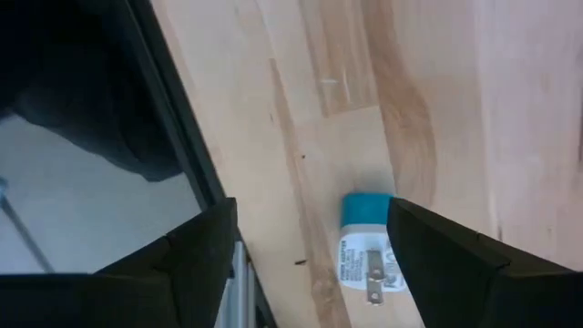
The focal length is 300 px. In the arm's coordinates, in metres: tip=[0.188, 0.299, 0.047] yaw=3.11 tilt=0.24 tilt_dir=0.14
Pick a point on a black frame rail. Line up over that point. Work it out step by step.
Black frame rail: pixel (173, 137)
Where the gripper would land: (334, 160)
Gap right in the image ≈ -0.091 m
Gap up in the image ≈ 0.006 m
Image right, in the arm's axes = (cos(yaw), sin(yaw)) = (cos(3.11), sin(3.11)) = (-1.000, 0.032)
Image up, in the arm's axes = (-sin(yaw), cos(yaw)) = (-0.032, -1.000)
Move = gap right × image right + gap up × image up = -0.091 × (-1.000, 0.032) + 0.006 × (-0.032, -1.000) = (0.091, -0.009) m
New position = tip + move = (0.188, 0.299) + (0.091, -0.009) = (0.279, 0.290) m
Length of the move = √(0.091² + (-0.009)²) = 0.091 m
Lined up before moving (within 0.02 m)? 0.091 ≥ 0.02, so no
